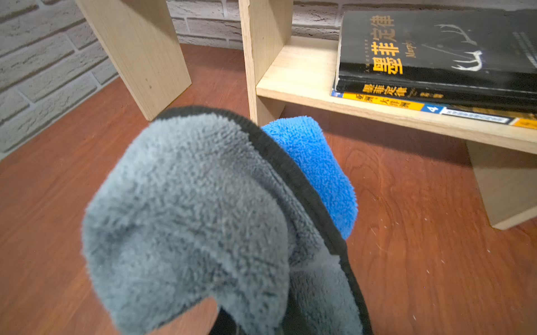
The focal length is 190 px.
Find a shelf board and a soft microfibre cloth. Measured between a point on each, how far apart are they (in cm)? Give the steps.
Shelf board: at (297, 80), depth: about 23.3 cm
Soft microfibre cloth: at (297, 133), depth: about 9.4 cm
Offset in the image plane: about 8.8 cm
Depth offset = 23.3 - 9.4 = 13.9 cm
Total distance = sqrt(offset in the image plane^2 + depth offset^2) = sqrt(8.8^2 + 13.9^2) = 16.5 cm
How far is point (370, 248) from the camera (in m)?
0.24
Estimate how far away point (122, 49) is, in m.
0.32
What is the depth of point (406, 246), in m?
0.24
